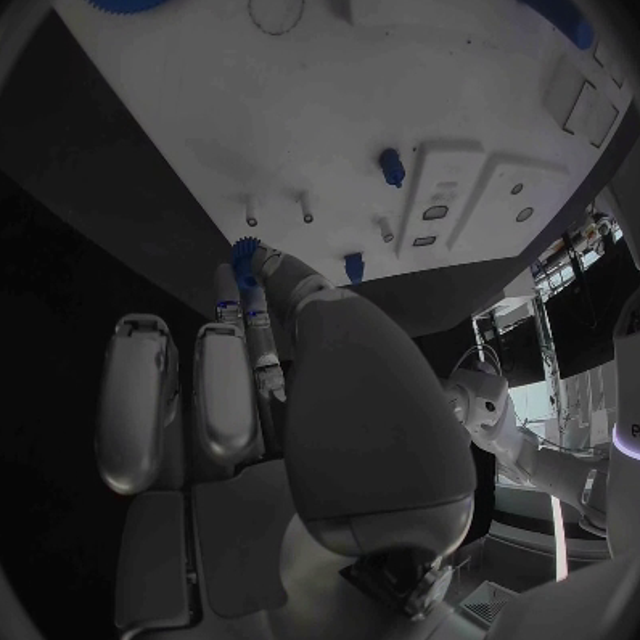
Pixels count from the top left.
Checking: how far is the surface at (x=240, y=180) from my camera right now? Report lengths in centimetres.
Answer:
12.7 centimetres.
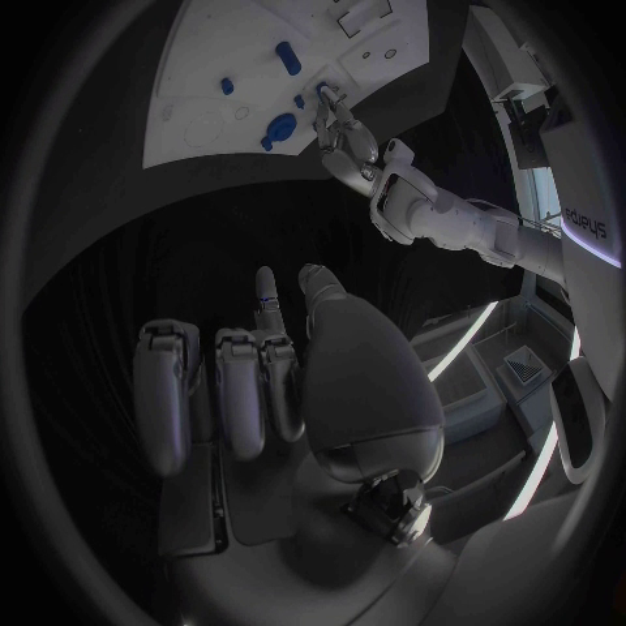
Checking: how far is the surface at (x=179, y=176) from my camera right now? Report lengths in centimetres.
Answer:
22.7 centimetres.
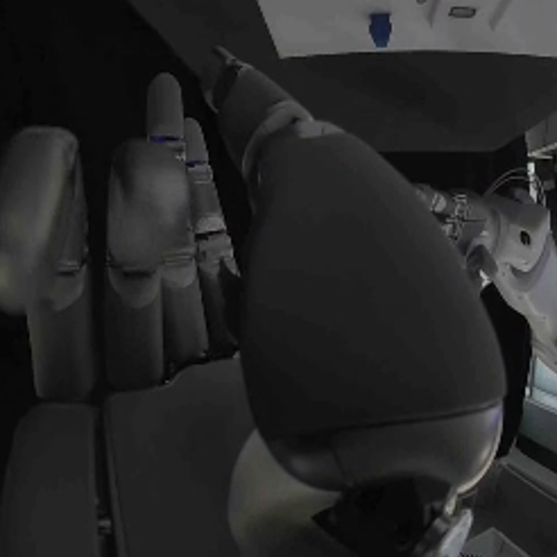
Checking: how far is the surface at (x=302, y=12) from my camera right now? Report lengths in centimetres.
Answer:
22.3 centimetres.
